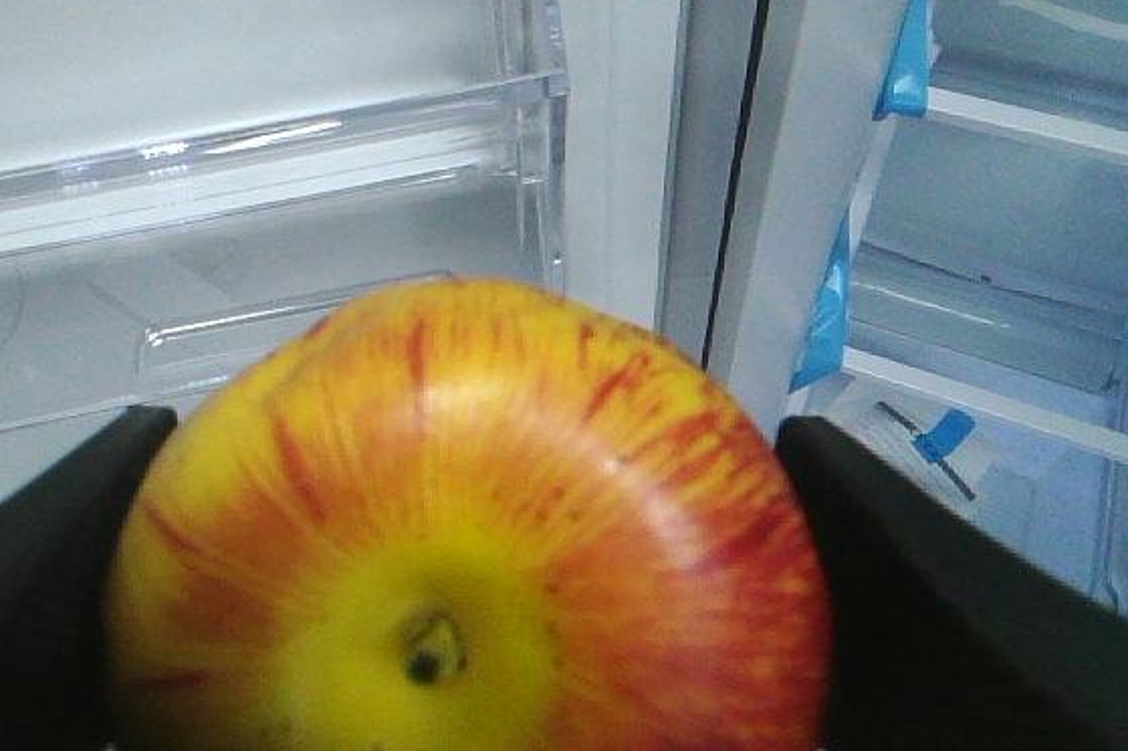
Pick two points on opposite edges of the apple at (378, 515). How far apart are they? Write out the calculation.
Physical size: about 6.3 cm
Edges: (130, 515), (802, 515)
Size in the image = 802 - 130 = 672 px
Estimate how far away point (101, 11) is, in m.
0.243
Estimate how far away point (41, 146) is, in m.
0.270
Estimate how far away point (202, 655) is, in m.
0.071
